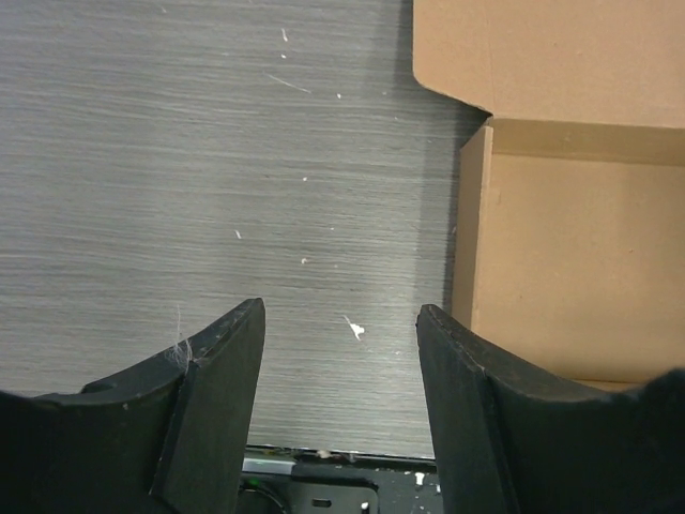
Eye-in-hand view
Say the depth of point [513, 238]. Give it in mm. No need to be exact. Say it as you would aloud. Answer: Three hundred thirty-five millimetres
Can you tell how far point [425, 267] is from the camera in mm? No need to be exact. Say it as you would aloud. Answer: Three hundred thirty-six millimetres
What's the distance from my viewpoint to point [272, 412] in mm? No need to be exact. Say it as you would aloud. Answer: Three hundred thirty-six millimetres
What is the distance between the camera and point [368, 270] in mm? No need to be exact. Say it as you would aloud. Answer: Three hundred thirty-six millimetres
